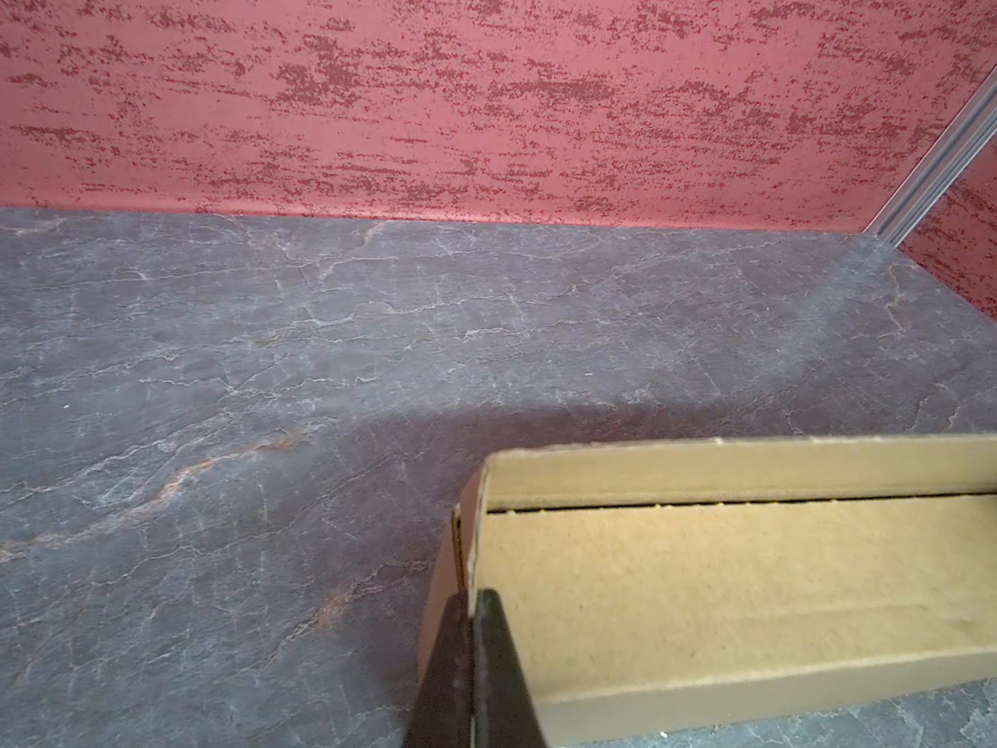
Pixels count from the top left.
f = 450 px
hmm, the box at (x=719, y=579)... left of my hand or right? right
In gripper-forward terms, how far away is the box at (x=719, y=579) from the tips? 31 mm
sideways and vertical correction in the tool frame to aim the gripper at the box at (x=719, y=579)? 75 mm right and 27 mm down
